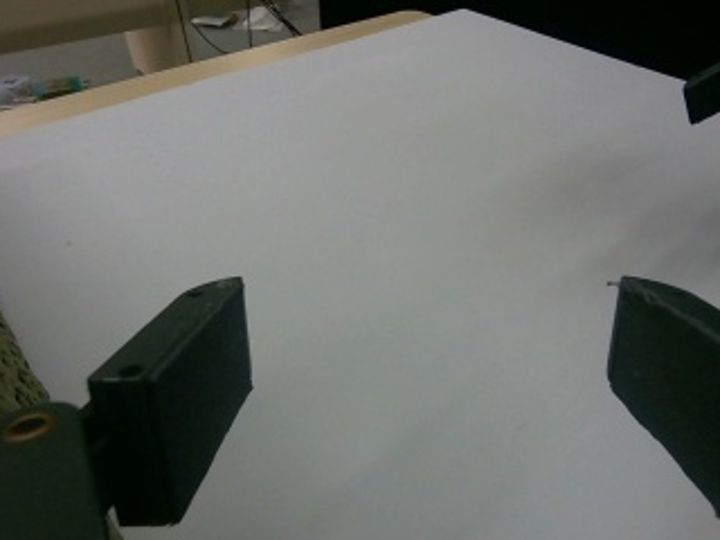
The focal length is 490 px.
> Find the depth of point (43, 372).
approximately 0.231 meters
> Of the two, point (509, 109) and point (221, 230), which one is farther back?
point (509, 109)
> Give me the depth of point (367, 289).
approximately 0.274 meters
> what is distance between point (190, 439) and point (367, 289)
approximately 0.202 meters
> does the camera sit more than 0.2 meters from point (190, 439)
Reply YES or NO.
NO
> Could you tell me how far apart point (43, 372) and point (509, 109) really are?
approximately 0.401 meters
> Point (408, 37) — depth?
approximately 0.569 meters
